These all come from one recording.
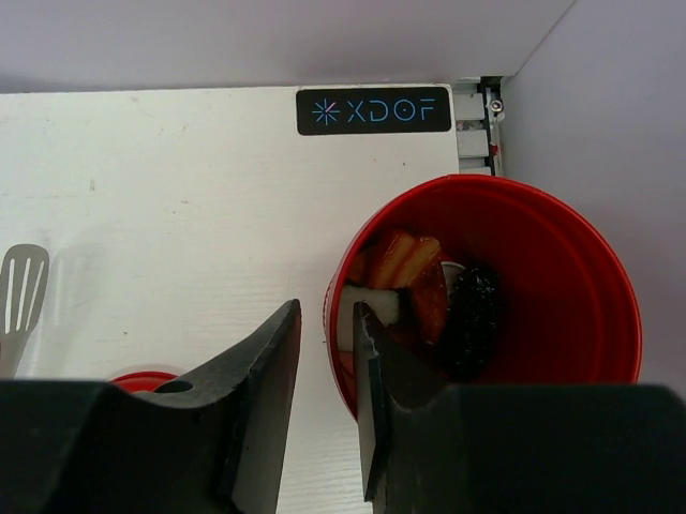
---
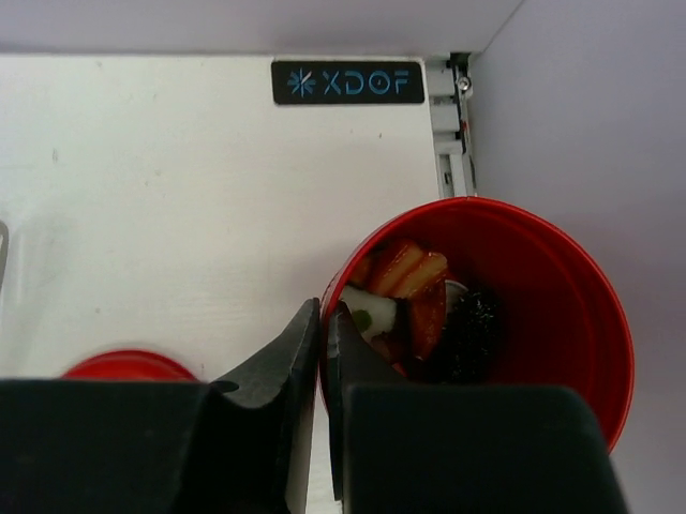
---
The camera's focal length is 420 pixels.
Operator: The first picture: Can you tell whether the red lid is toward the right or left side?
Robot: Left
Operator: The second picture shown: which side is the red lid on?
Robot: Left
